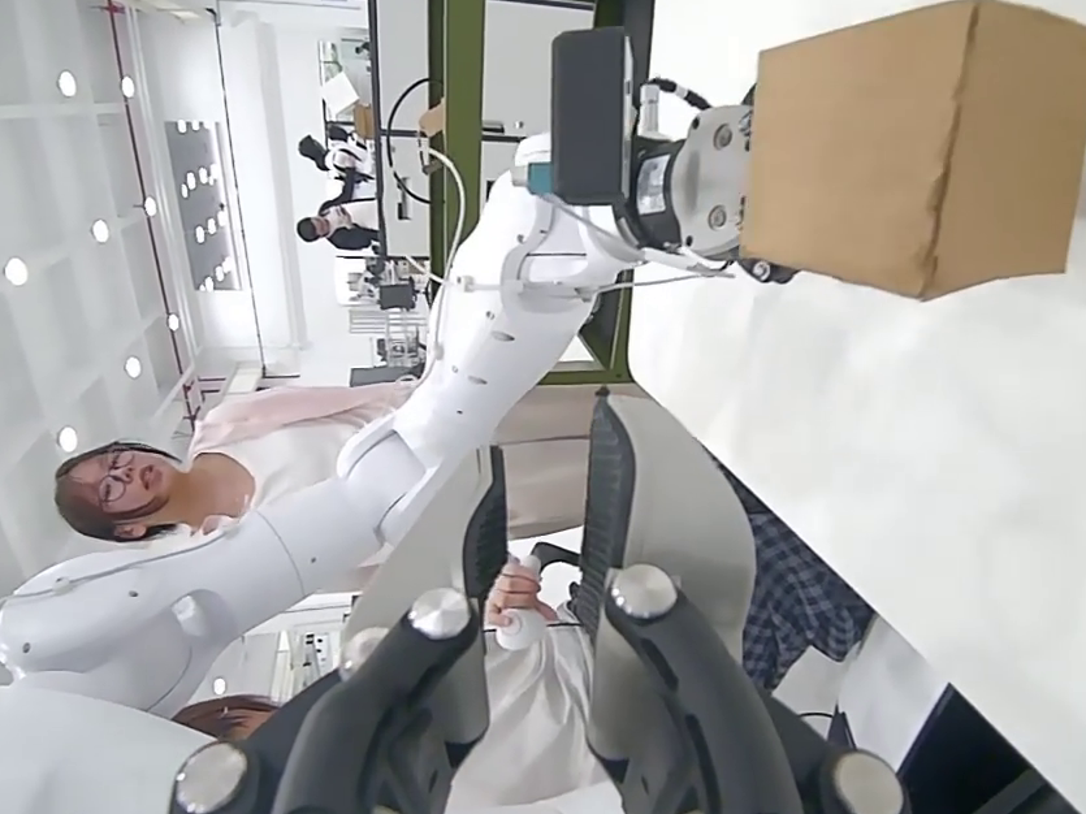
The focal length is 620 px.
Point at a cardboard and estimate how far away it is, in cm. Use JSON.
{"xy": [921, 146], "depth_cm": 18.1}
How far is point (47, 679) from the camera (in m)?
0.397
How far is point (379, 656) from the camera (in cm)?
7.9
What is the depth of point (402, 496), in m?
0.557
